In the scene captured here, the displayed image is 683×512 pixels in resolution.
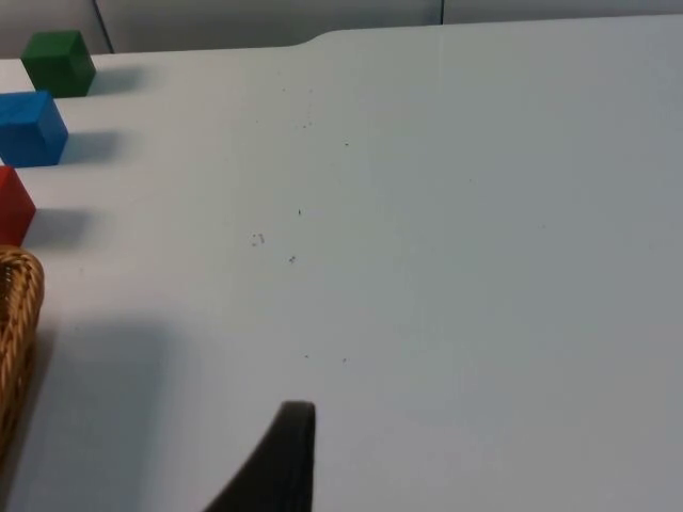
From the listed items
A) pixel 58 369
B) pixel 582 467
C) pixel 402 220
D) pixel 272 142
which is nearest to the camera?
pixel 582 467

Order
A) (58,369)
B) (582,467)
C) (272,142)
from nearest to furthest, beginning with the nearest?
(582,467) < (58,369) < (272,142)

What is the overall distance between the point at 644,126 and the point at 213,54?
0.454 meters

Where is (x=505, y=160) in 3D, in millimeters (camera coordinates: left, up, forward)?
(-148, 103, 585)

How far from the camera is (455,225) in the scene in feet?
1.756

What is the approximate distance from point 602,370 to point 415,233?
0.582 feet

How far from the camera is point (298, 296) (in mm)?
497

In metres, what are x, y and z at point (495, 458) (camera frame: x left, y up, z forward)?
(-0.095, -0.113, 0.401)

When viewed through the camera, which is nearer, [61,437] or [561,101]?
[61,437]

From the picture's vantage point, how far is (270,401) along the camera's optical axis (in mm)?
437

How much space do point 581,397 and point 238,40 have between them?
0.602m

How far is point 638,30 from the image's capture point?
71.1 cm

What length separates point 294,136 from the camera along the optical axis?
62.8 centimetres

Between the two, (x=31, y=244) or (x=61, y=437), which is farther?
(x=31, y=244)

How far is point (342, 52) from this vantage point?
721mm

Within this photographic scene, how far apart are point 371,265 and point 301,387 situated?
12.1cm

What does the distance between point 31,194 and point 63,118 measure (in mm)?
115

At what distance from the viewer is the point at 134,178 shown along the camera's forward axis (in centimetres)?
60.1

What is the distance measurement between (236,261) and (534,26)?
0.451 metres

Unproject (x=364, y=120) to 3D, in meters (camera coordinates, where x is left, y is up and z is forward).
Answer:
(-0.024, 0.152, 0.639)

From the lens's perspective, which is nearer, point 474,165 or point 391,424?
point 391,424

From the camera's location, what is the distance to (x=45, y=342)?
1.582ft

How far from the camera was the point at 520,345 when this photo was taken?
0.454 meters
